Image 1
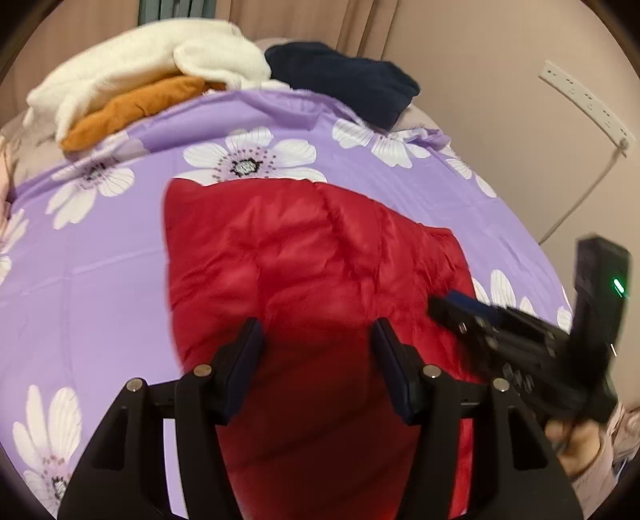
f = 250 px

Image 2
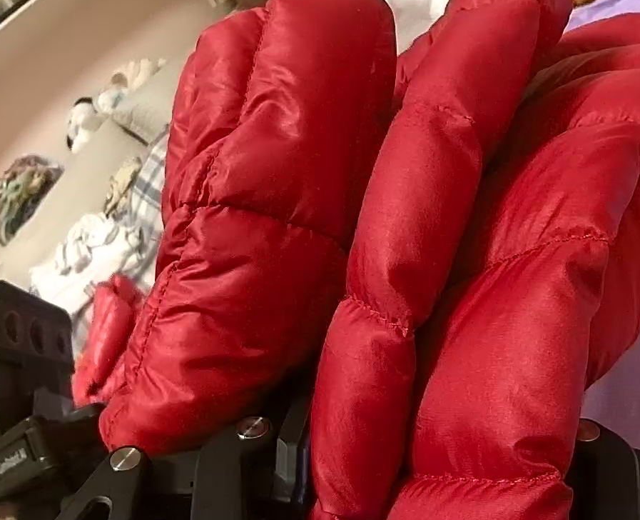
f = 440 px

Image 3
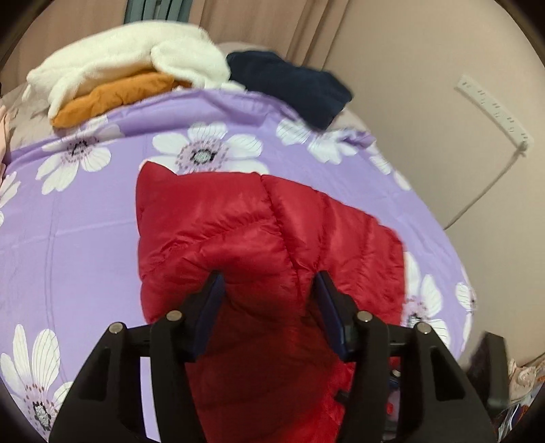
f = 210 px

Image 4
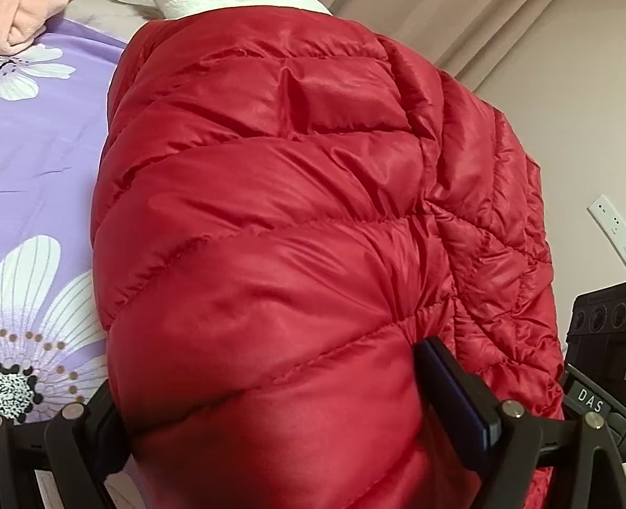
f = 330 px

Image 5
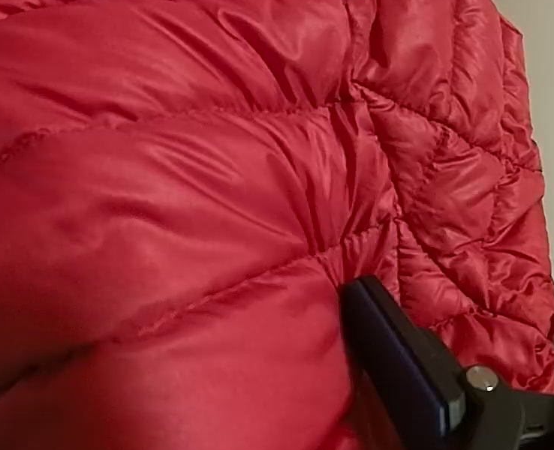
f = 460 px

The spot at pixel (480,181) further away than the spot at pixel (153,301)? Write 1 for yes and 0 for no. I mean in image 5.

1

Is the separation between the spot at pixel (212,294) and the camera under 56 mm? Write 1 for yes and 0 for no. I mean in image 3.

0

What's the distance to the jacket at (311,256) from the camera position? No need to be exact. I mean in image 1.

roughly 123 mm

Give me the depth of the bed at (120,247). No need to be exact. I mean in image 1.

roughly 202 mm

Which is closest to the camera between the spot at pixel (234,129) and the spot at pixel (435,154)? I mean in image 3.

the spot at pixel (234,129)

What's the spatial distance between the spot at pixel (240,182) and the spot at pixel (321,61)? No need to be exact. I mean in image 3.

roughly 1331 mm

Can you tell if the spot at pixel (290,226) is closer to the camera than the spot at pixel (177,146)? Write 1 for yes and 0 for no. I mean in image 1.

1

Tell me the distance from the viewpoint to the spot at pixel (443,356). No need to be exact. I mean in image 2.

roughly 71 mm

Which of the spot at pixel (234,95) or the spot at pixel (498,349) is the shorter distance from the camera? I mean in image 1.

the spot at pixel (498,349)

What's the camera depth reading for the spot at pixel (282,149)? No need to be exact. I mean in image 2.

roughly 88 mm

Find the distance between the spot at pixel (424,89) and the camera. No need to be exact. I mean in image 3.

roughly 638 mm

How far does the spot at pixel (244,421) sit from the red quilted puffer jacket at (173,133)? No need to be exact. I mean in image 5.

roughly 48 mm

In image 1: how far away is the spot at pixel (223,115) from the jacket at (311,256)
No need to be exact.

roughly 313 mm

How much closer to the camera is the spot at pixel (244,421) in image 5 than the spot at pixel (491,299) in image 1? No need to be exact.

181 mm

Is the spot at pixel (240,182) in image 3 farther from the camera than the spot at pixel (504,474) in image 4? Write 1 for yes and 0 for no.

1

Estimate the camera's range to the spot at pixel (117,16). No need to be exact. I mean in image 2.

roughly 1435 mm

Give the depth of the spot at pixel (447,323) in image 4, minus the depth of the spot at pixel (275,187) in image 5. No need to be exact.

24 mm

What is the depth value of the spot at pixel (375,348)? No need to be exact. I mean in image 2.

roughly 69 mm

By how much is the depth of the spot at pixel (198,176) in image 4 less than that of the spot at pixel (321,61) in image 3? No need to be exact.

911 mm

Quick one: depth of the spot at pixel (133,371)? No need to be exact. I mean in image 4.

roughly 66 mm

